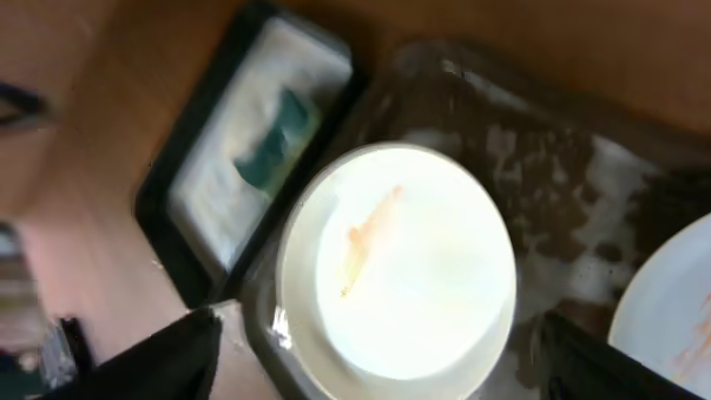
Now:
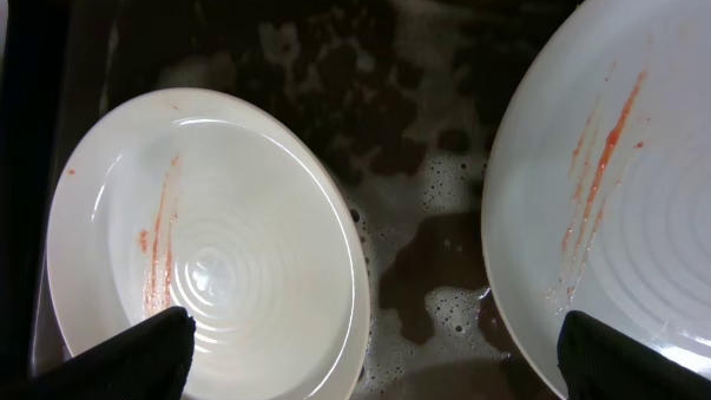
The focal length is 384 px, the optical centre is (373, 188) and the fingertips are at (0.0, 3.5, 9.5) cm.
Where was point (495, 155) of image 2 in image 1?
[641, 273]
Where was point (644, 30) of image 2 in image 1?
out of view
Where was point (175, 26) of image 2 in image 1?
[430, 107]
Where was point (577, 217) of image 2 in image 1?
[697, 343]
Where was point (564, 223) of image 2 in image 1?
[684, 343]
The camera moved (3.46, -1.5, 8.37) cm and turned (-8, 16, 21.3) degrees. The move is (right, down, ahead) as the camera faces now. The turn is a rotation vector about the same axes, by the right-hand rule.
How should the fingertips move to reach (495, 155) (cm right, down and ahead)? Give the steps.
In image 1: (641, 273)
Lens distortion: small
Without the rotation = (641, 273) rotated by (8, -16, -21.3) degrees = (507, 141)
Shift in y = 141 - 155 = -14 px
Pixels from centre = 141 - 188 = -47 px
Depth = (focal length × move down - pixels from centre × move ahead) / shift = (384 × (-1.5) - (-47) × 8.37) / (-14) = (-576 - (-393.39)) / (-14) = -182.61 / (-14) = 13.0 cm
Right of the camera = (x - centre x) × depth / focal length = (495 - 373) × 13.0 / 384 = 4.1 cm
Down from the camera = (y - centre y) × depth / focal length = (155 - 188) × 13.0 / 384 = -1.1 cm
From the fingertips = (right, down, depth) - fingertips = (4.1, -1.1, 13.0) - (0.0, 3.5, 9.5) = (4.1, -4.6, 3.5) cm
Between the fingers? no
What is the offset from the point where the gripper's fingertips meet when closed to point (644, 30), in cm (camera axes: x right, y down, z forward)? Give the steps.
In image 1: out of view, so can't triangulate
Depth by eye ≈ 12.4 cm
Right of the camera ≈ 8.9 cm
Down from the camera ≈ -5.2 cm
From the fingertips = (right, down, depth) - fingertips = (8.9, -5.2, 12.4) - (0.0, 3.5, 9.5) = (8.9, -8.7, 2.9) cm
Between the fingers? no
